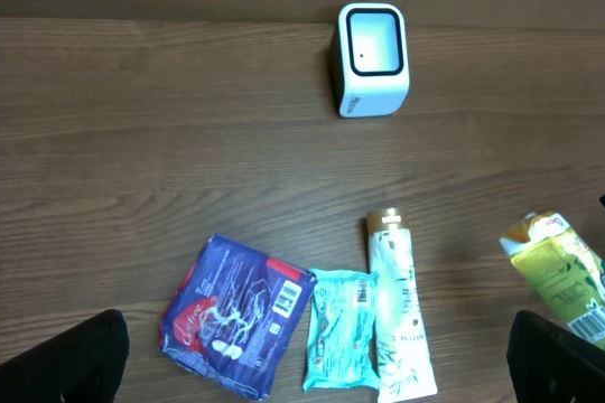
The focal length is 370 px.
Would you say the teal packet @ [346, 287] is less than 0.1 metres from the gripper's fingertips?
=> no
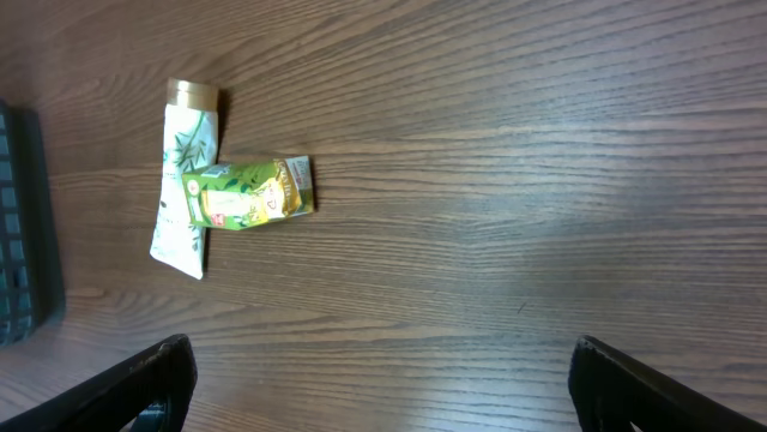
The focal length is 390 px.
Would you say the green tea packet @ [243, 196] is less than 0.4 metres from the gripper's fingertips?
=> yes
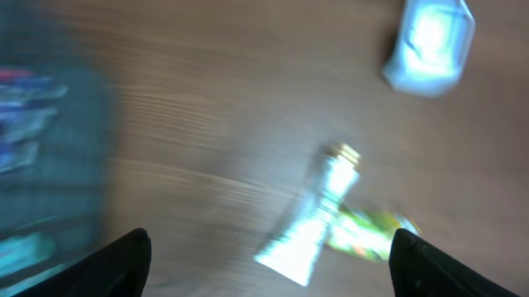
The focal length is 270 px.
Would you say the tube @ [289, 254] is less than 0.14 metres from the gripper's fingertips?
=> no
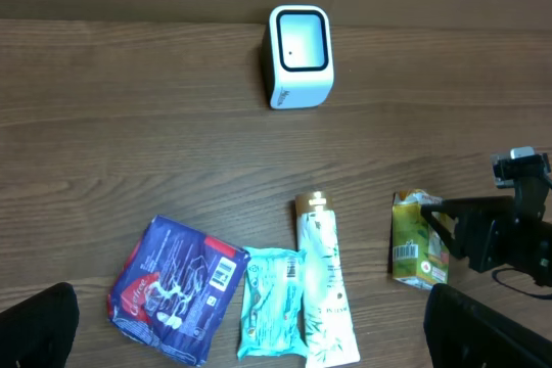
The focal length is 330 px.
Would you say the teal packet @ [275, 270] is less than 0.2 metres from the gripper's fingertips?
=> no
